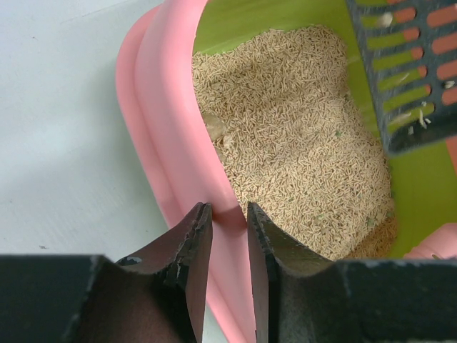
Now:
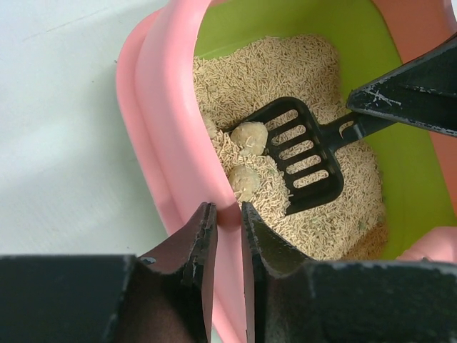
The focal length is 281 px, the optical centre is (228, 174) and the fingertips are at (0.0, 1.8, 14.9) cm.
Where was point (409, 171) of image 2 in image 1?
[420, 167]
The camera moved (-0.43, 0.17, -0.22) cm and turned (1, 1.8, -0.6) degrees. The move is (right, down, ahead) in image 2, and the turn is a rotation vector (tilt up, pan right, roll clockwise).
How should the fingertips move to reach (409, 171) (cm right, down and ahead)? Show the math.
Same point in image 1: (420, 167)
Lens distortion: small
Without the rotation = (420, 167) rotated by (-1, -1.8, 0.6) degrees = (407, 174)
Disparity in y = 174 - 171 = 3 px, too small to triangulate
Estimated depth ≈ 31.3 cm
Right of the camera ≈ 20.4 cm
Down from the camera ≈ -0.4 cm
From the fingertips = (right, down, depth) - fingertips = (20.4, -0.4, 31.3) - (0.0, 1.8, 14.9) = (20.4, -2.2, 16.4) cm
If I closed now, would that point be between the fingertips? no
